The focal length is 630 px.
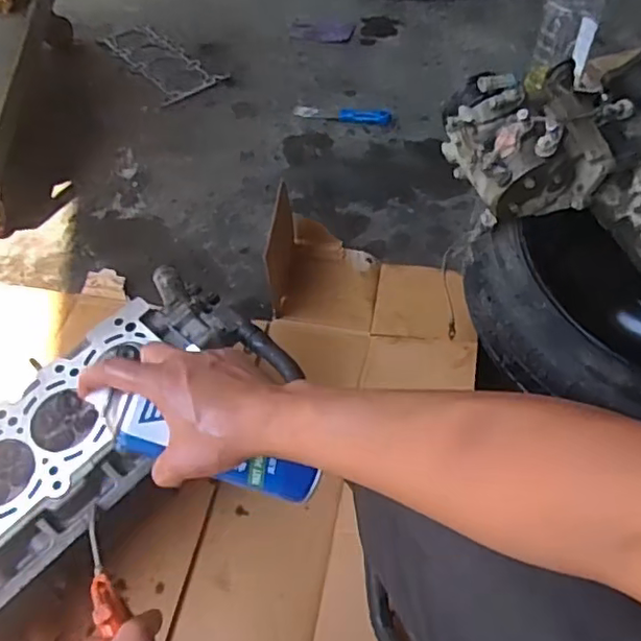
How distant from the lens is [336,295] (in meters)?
1.008

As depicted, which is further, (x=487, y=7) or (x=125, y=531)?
(x=487, y=7)

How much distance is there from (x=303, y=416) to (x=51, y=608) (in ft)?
1.568

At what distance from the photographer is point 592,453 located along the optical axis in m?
0.269

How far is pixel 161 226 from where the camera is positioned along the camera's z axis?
3.697 feet

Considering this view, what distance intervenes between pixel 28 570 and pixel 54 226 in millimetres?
676

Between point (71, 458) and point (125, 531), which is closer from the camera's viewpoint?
point (71, 458)

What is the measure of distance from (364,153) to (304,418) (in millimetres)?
926

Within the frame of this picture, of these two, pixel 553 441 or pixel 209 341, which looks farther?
pixel 209 341

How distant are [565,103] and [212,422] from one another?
684 mm

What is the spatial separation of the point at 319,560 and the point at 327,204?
2.076 feet

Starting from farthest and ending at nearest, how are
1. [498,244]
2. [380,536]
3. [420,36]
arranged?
[420,36]
[498,244]
[380,536]

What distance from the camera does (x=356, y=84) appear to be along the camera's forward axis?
1.393 meters

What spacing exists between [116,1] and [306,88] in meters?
0.606

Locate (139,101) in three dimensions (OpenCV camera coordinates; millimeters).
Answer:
(-395, -477, 1367)

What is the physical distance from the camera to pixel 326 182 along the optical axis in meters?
1.185

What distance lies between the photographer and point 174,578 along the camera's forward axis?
0.756 metres

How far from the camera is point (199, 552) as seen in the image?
2.543 ft

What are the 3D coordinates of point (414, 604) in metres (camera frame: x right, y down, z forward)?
(0.070, 0.211, 0.464)

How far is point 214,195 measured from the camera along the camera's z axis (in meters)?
1.164

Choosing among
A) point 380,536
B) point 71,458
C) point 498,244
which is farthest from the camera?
point 498,244

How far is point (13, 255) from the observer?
1093mm

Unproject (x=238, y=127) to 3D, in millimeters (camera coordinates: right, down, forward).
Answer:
(-168, -396, 1288)
